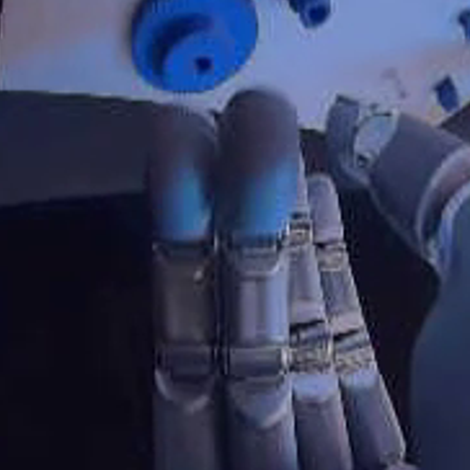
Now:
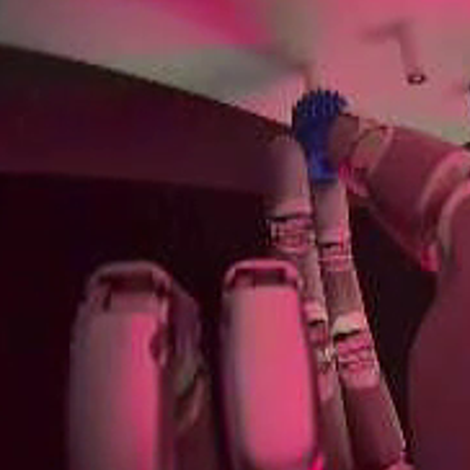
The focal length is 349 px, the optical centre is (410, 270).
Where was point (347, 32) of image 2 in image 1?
[365, 81]
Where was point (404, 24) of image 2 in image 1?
[391, 70]
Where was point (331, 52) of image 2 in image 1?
[358, 92]
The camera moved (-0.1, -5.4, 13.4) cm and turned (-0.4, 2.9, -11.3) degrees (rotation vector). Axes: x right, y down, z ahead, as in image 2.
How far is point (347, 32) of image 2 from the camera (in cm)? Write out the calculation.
Same point in image 1: (365, 81)
Lens distortion: too large to triangulate
Depth by eye ~ 11.8 cm
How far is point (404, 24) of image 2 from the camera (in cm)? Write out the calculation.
Same point in image 1: (391, 70)
Lens distortion: too large to triangulate
Depth by eye ~ 12.1 cm
